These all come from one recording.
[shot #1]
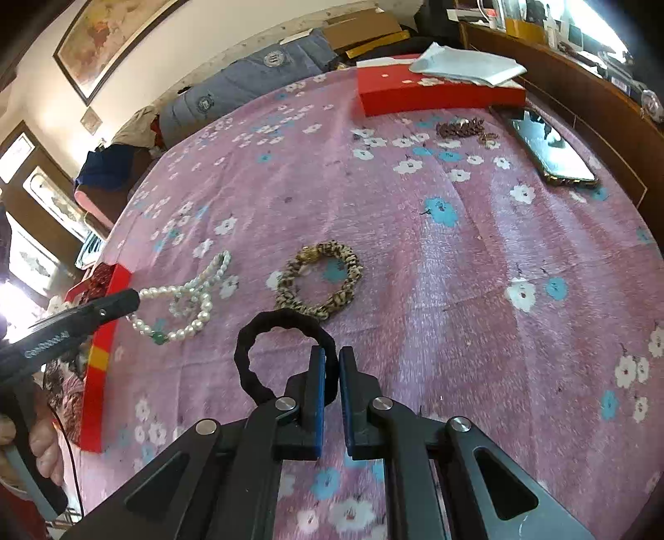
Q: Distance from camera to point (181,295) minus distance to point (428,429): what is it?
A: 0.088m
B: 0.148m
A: B
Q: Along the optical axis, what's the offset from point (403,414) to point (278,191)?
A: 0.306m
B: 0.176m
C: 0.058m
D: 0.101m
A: B
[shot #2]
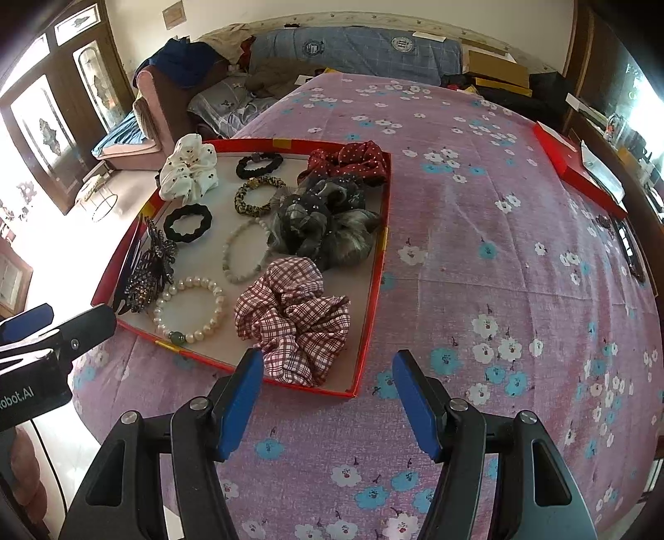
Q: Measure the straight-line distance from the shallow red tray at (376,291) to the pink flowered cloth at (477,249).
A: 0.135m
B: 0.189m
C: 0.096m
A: A
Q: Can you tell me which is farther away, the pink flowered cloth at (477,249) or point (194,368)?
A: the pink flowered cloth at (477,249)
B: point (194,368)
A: A
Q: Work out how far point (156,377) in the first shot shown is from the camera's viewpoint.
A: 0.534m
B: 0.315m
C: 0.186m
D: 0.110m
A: C
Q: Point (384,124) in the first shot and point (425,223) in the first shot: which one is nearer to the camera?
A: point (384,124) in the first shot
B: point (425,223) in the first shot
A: B
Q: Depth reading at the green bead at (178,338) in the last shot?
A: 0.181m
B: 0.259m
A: A
